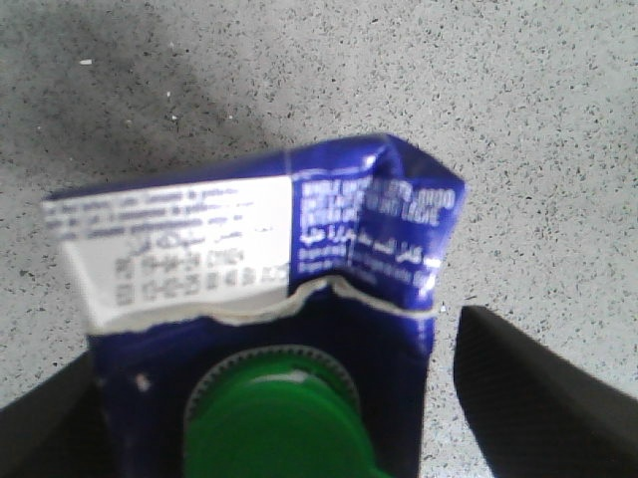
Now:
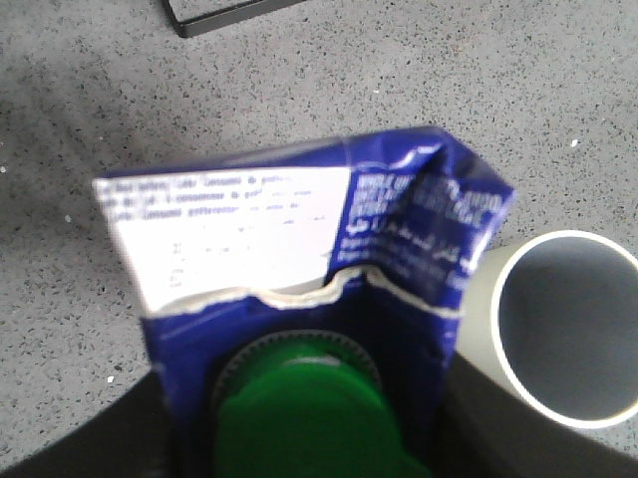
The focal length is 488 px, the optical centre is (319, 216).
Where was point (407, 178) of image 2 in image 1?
moved
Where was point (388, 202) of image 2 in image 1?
moved
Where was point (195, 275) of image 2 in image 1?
moved
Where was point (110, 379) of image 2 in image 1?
hidden
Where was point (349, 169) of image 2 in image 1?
moved
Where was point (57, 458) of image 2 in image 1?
on the gripper
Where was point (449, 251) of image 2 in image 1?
moved
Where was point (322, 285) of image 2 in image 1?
moved
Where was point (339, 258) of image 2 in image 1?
moved
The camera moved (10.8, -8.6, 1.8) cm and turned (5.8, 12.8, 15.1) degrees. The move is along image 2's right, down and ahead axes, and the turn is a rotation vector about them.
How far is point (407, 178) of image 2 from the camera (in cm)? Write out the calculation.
In image 1: it moved, so can't triangulate
Estimated depth ≈ 7.8 cm
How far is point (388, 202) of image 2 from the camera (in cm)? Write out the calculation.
In image 1: it moved, so can't triangulate
Estimated depth ≈ 7.9 cm
